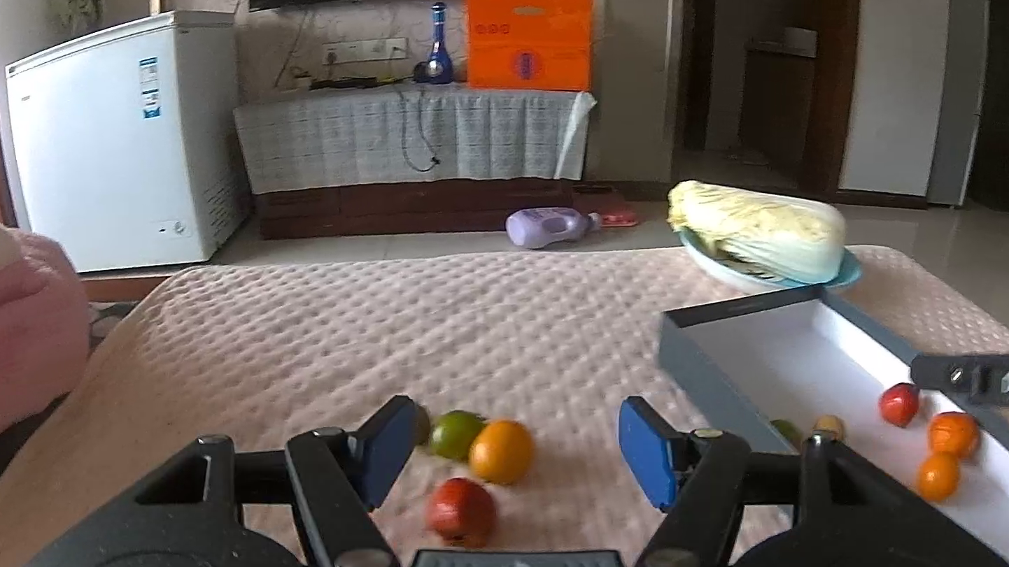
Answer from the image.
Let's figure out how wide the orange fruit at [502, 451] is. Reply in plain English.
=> About 0.034 meters.
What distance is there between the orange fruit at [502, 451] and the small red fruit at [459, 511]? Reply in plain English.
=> Roughly 0.049 meters in a straight line.
